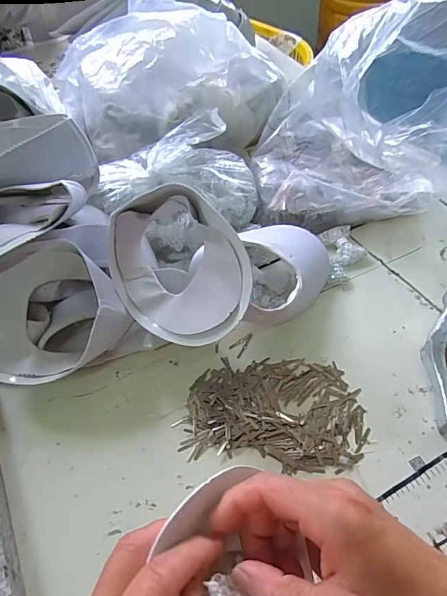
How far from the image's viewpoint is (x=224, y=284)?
348mm

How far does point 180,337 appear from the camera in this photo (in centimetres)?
35.9

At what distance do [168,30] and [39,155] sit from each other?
0.246m

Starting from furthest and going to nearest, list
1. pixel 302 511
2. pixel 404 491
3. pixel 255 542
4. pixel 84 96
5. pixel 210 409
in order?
pixel 84 96
pixel 210 409
pixel 404 491
pixel 255 542
pixel 302 511

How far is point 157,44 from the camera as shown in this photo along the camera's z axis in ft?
1.713

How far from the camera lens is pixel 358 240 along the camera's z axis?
0.501m

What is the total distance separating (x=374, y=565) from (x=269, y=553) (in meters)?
0.070

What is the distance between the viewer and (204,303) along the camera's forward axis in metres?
0.358

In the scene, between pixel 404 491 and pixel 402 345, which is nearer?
pixel 404 491

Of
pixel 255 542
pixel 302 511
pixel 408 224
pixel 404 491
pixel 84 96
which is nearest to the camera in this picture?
pixel 302 511

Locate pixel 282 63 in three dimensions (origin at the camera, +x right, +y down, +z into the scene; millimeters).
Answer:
(100, -399, 742)

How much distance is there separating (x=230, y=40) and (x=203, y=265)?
0.386 meters

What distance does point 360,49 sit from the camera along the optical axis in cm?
38.8

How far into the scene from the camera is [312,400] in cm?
38.0

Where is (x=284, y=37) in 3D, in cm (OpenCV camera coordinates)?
(17.0, -73.4, 122.9)

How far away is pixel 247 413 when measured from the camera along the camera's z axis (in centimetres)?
37.2

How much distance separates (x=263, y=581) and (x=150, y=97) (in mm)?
541

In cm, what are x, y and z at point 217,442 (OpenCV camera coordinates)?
(-0.5, 12.6, 35.9)

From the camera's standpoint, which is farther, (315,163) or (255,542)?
(315,163)

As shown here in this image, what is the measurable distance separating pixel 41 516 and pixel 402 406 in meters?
0.320

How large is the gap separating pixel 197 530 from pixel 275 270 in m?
0.303

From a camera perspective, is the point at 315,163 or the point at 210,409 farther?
the point at 315,163

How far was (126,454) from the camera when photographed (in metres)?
0.360
